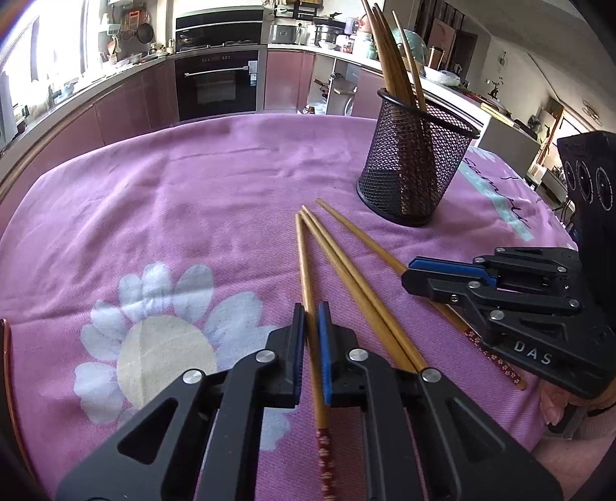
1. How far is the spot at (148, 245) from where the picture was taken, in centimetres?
approx. 14 cm
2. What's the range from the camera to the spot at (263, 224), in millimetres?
approx. 165 mm
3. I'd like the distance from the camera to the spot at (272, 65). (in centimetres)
approx. 164 cm
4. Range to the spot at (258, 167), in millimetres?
approx. 211 mm
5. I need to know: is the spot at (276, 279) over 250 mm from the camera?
no
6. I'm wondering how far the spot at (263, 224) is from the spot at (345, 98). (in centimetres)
approx. 162 cm
